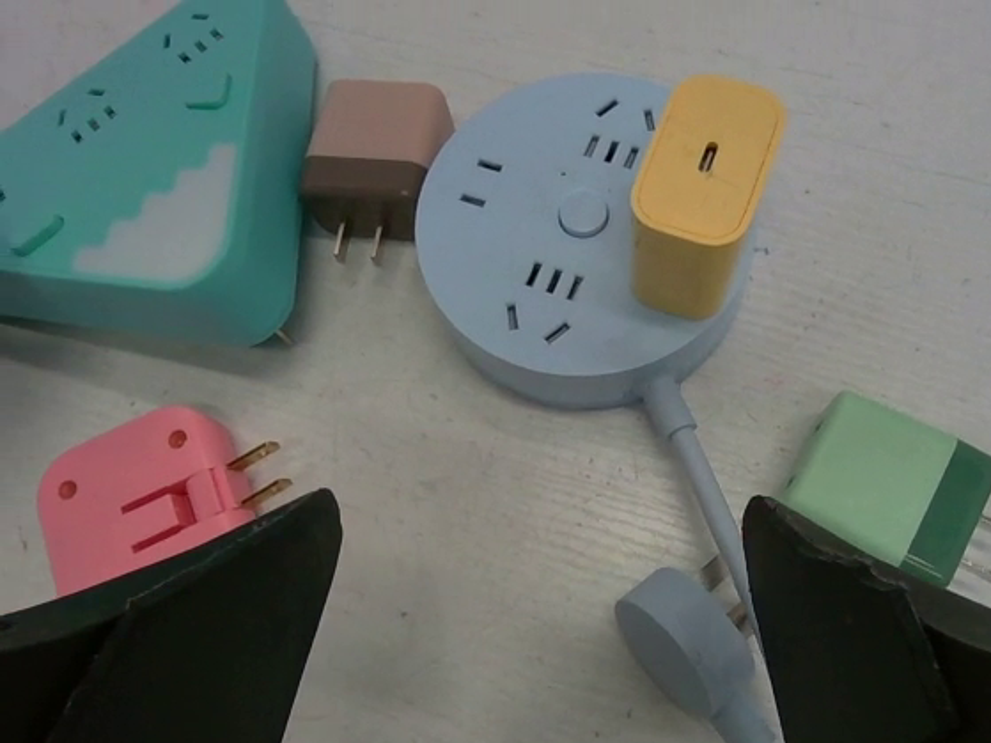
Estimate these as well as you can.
<question>Turn this picture upside down. Is the brown adapter then on the right or left of the pink plug?</question>
<answer>Left.</answer>
<question>Which of the pink plug or the teal triangular power strip has the larger y coordinate if y increases downward in the image?</question>
<answer>The pink plug.</answer>
<question>Laying a cloth over one half of the frame, left or right, which half leaves the pink plug covered?</question>
<answer>Left.</answer>
<question>To push the teal triangular power strip off the farther of the photo's left and right edges, which side of it do I poke, right or left?</question>
<answer>Left.</answer>
<question>Suppose I flip the picture like a mirror. Where does the teal triangular power strip land relative to the brown adapter: left or right?</question>
<answer>Right.</answer>
<question>Sorting the teal triangular power strip and the pink plug by pixel row counted from the top, smallest first, which ends up first in the list: the teal triangular power strip or the pink plug?</question>
<answer>The teal triangular power strip.</answer>
